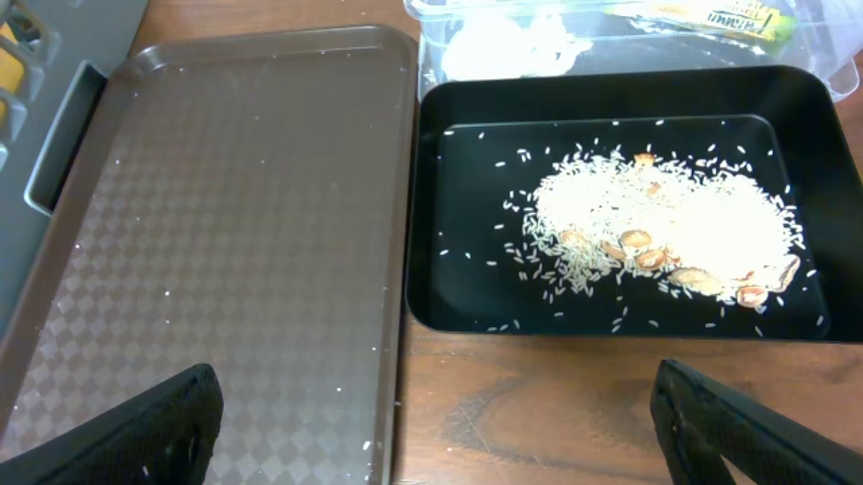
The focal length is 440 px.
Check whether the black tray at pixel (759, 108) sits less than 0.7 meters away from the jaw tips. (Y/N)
Y.
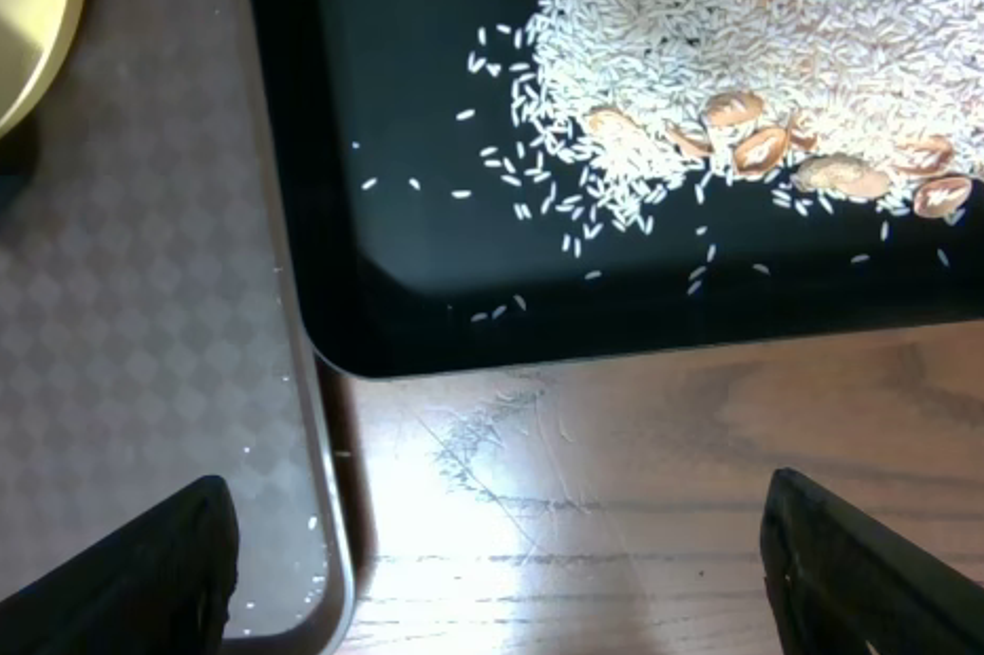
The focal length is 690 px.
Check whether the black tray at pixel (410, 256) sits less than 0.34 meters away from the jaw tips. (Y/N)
Y.
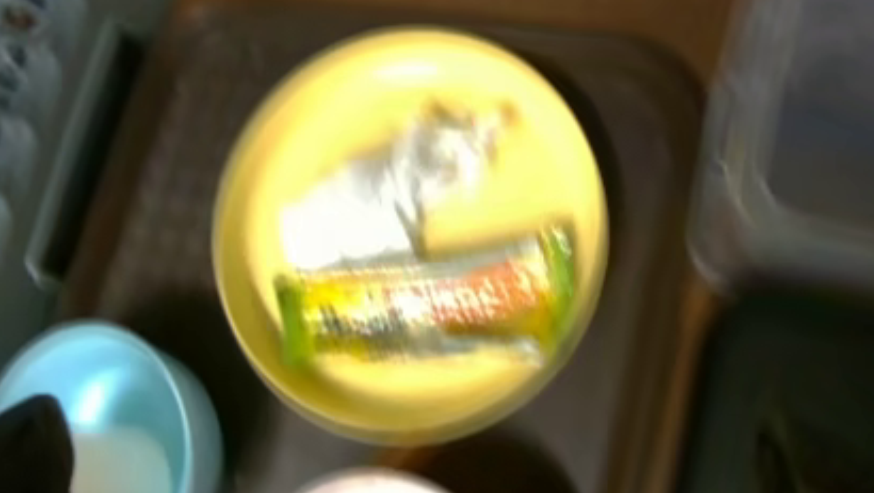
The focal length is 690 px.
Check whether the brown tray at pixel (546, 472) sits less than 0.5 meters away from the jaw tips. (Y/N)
Y.
